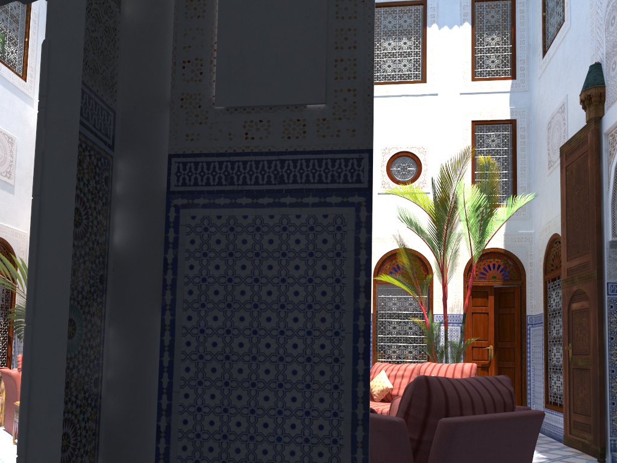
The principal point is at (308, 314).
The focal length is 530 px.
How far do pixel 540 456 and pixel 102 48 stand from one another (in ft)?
13.0

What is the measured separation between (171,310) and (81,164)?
0.36 m

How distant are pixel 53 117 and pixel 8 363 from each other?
5.73 m

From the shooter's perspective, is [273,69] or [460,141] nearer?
[273,69]

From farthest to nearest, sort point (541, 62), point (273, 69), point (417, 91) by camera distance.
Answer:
point (417, 91), point (541, 62), point (273, 69)

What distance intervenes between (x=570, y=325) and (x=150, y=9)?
3957 millimetres

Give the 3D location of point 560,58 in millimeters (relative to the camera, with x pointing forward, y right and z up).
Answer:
(4866, 2319, 2366)

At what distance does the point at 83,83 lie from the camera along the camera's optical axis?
3.64 feet

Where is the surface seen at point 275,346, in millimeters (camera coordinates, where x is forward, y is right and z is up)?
(1162, -74, -70)

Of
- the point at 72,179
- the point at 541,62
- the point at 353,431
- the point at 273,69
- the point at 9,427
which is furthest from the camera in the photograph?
the point at 541,62

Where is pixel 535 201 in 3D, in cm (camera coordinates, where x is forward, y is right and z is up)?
(554, 239, 119)

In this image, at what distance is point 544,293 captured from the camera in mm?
5221

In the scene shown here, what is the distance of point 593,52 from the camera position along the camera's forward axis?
410cm

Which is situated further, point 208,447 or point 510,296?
point 510,296

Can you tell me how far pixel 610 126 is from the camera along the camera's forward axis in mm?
3756

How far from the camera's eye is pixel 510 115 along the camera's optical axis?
5.72 metres

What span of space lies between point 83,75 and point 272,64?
0.41 metres

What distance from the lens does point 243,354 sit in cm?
117

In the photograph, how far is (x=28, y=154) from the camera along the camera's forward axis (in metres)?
6.12

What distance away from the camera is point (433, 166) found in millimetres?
5790

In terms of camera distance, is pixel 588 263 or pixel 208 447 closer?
pixel 208 447

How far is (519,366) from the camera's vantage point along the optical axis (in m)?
5.55

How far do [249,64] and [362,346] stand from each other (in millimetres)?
693
